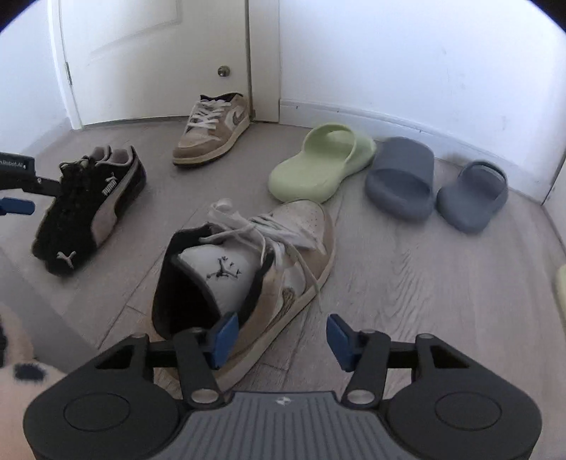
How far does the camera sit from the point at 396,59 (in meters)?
0.38

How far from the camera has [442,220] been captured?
365 mm

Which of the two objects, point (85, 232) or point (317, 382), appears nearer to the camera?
point (317, 382)

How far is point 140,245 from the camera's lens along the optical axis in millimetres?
343

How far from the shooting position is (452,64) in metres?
0.33

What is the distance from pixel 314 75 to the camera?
0.46m

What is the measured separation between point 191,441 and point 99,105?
3.362 feet

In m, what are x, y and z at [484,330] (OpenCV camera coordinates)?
(0.238, 0.091, 0.243)

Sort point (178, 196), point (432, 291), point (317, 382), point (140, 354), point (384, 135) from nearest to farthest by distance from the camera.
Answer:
point (140, 354) < point (317, 382) < point (432, 291) < point (178, 196) < point (384, 135)

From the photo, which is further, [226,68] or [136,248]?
[226,68]

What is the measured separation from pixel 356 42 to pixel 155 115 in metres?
0.57

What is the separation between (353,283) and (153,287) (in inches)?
9.50

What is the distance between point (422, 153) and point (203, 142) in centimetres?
38.3

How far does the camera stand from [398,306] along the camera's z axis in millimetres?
274

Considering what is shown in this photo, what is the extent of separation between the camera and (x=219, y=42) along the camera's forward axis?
43.2 centimetres

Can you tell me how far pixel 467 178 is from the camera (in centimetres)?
38.9

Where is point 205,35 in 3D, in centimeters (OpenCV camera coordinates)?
(-18.0, -49.3, 42.0)

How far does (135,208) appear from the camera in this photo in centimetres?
39.8

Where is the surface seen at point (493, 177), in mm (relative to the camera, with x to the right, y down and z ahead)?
(392, -146, 369)

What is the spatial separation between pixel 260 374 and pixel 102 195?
31.5cm

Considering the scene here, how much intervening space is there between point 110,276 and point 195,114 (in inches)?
13.44

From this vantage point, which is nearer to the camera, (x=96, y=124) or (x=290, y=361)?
(x=290, y=361)

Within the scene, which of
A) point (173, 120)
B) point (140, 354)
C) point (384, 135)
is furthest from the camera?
point (173, 120)
